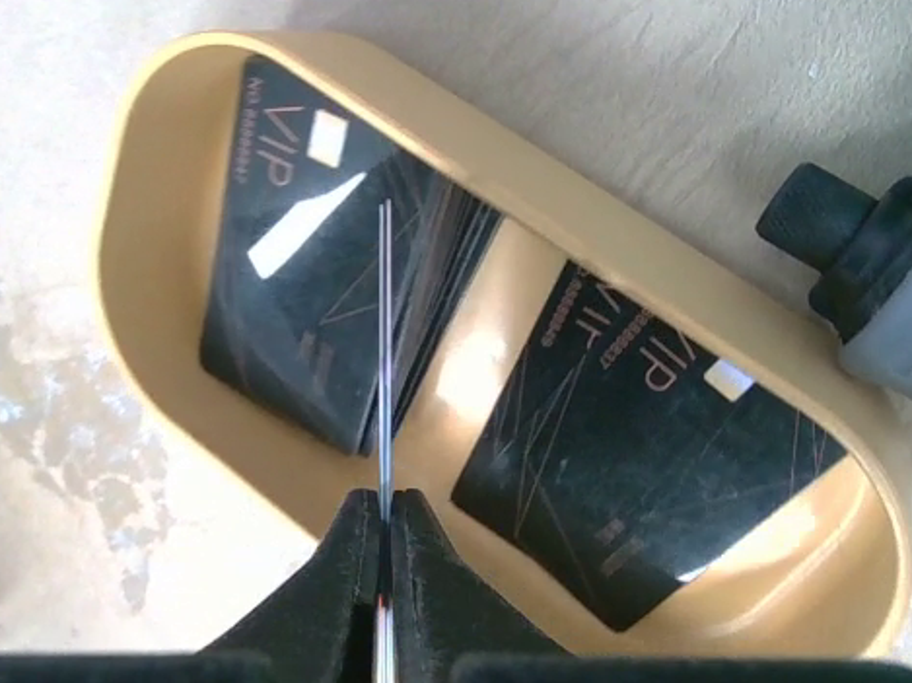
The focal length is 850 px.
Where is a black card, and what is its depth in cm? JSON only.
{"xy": [638, 456], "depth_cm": 19.6}
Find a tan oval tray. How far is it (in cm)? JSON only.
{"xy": [806, 592], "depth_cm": 18.5}
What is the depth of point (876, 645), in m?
0.146
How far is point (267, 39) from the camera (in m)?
0.164
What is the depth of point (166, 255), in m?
0.221
